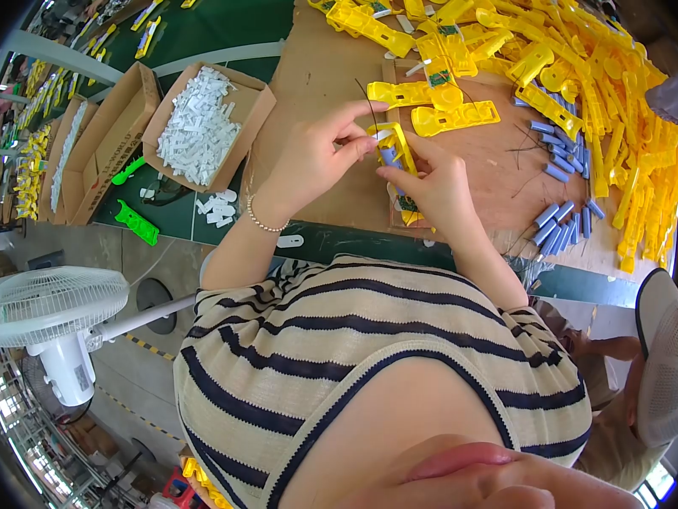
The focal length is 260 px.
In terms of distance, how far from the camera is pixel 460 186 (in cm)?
25.0

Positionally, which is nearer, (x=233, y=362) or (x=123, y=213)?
(x=233, y=362)

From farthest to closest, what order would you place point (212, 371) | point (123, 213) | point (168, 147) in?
point (123, 213), point (168, 147), point (212, 371)

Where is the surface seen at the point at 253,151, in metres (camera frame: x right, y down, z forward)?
(-0.155, -0.186, 0.429)

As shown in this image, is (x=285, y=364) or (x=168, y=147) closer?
(x=285, y=364)

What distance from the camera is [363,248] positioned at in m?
0.439

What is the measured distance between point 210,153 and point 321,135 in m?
0.293

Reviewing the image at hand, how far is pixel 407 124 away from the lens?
376 millimetres

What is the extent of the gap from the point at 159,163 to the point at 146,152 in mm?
44

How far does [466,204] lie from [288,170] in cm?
19.4

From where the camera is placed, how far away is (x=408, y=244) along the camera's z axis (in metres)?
0.434

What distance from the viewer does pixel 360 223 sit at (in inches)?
16.92

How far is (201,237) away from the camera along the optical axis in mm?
467

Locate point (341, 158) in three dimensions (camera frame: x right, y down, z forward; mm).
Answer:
(2, -96, 251)

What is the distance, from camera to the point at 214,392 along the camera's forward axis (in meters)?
0.169

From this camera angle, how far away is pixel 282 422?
0.161 meters

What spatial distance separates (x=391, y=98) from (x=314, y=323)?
350mm

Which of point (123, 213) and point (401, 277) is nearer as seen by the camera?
point (401, 277)

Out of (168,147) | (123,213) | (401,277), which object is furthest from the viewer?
(123,213)

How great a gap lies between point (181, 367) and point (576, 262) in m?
0.693

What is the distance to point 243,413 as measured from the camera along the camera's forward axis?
161 millimetres

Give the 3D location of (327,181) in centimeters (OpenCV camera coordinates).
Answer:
(-1.2, -7.3, 25.2)

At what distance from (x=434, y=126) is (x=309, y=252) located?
30.2 centimetres
